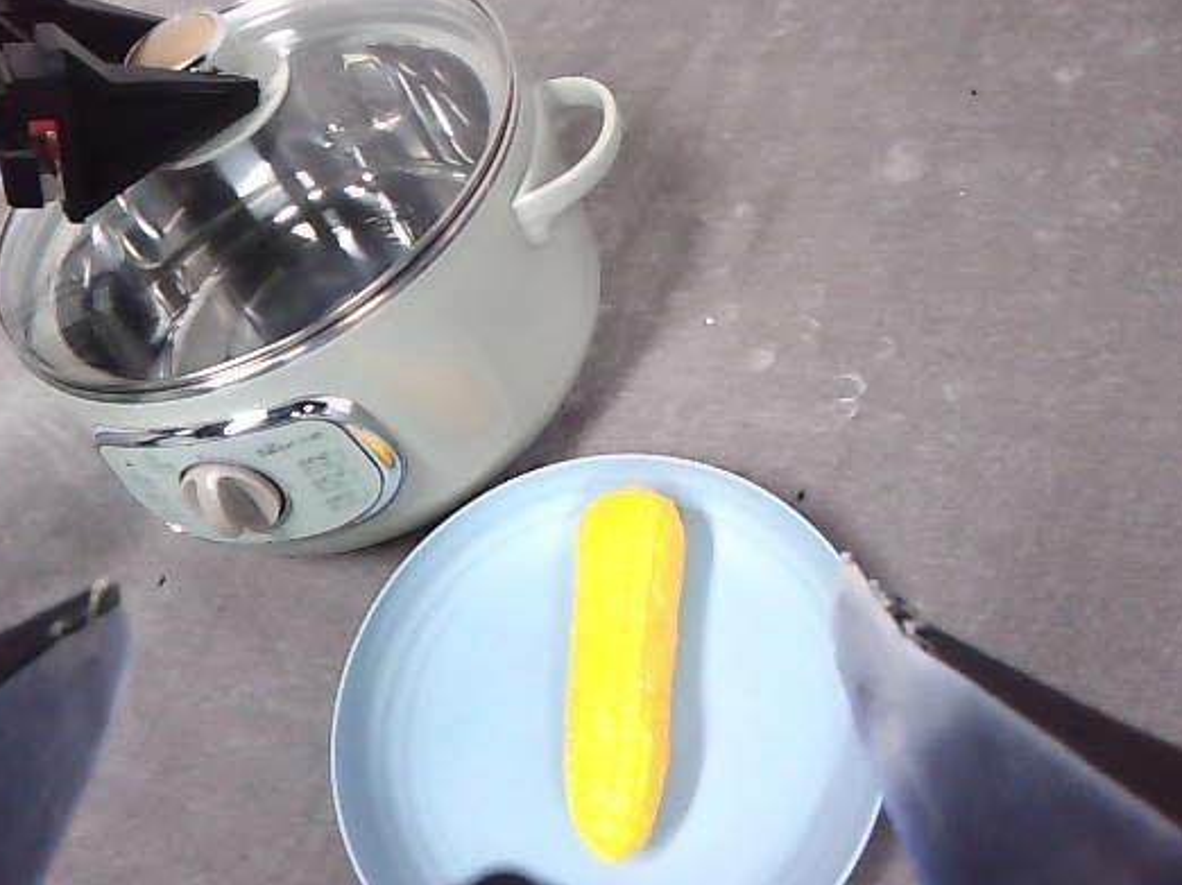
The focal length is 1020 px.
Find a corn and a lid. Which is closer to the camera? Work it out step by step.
Corn: pixel (630, 542), depth ≈ 37.1 cm
Lid: pixel (236, 252), depth ≈ 51.0 cm
Depths: 37.1 < 51.0
Answer: corn
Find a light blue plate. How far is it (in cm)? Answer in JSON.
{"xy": [449, 705], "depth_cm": 39.4}
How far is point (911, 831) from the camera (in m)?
0.12
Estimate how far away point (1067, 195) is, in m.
0.45
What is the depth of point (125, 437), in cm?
39.3
